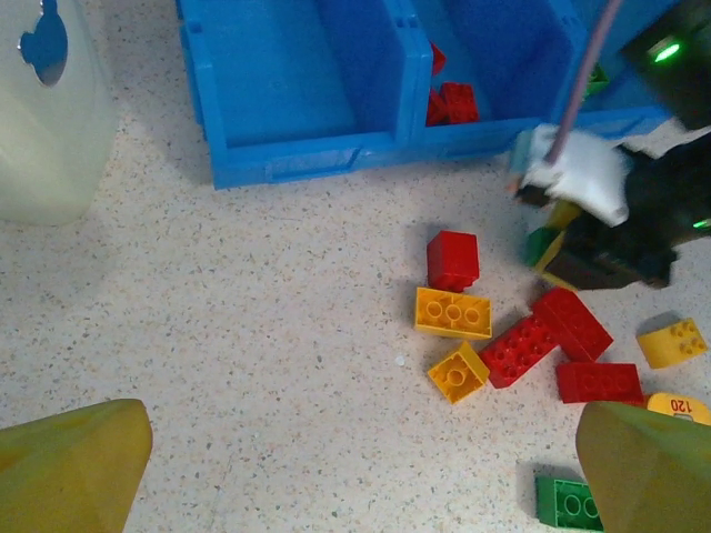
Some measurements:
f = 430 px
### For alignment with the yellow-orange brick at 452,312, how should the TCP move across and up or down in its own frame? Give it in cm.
It's 7.3 centimeters right and 11.8 centimeters down.

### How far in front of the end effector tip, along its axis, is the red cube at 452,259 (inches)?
9.6 inches.

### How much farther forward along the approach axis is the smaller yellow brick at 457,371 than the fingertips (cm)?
Roughly 19.5 centimeters.

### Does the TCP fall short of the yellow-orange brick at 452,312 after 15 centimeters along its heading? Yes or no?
Yes.

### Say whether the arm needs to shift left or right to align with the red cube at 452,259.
Easy: right.

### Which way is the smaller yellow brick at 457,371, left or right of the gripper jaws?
Right for the smaller yellow brick at 457,371.

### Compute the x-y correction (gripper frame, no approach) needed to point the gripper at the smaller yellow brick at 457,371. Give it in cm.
You'd move 7.4 centimeters right and 15.2 centimeters down.

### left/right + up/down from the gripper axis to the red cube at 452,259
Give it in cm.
It's 7.2 centimeters right and 7.9 centimeters down.

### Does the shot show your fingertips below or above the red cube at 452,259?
The fingertips appear below the red cube at 452,259 in the shot.

